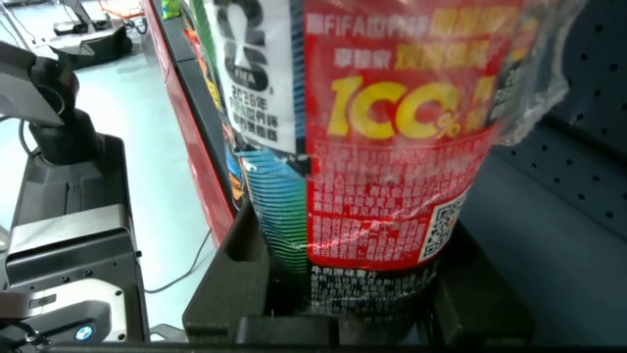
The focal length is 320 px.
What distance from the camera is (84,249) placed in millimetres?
455

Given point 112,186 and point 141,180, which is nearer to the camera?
point 112,186

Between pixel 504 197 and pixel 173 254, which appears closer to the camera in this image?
pixel 504 197

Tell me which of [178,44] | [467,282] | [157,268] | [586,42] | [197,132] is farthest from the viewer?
[157,268]

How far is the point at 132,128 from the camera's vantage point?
196.1 cm

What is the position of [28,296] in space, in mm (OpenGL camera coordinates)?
(-347, -148, -390)

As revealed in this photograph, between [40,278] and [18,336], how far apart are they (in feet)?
0.310

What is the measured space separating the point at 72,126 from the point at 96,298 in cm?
28.4

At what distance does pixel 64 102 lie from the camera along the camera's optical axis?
1.593 feet

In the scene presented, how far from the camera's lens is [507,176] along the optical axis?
13.75 inches

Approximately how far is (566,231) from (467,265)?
293 mm

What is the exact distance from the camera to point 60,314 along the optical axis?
387mm

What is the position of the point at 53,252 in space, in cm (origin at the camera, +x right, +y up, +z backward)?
(-35.7, -10.6, -43.8)

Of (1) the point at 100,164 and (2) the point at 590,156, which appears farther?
(1) the point at 100,164

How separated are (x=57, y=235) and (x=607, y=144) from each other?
65.1 cm

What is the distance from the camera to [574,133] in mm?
299

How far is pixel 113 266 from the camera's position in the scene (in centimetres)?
45.7

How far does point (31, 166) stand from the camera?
1.747ft

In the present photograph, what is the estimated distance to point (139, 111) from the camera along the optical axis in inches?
82.38

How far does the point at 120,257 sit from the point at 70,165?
200mm

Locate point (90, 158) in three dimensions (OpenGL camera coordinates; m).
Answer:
(-0.386, 0.030, -0.554)

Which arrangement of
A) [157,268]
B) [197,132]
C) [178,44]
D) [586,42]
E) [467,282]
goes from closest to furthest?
[467,282] → [586,42] → [197,132] → [178,44] → [157,268]

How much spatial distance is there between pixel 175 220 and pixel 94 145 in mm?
966
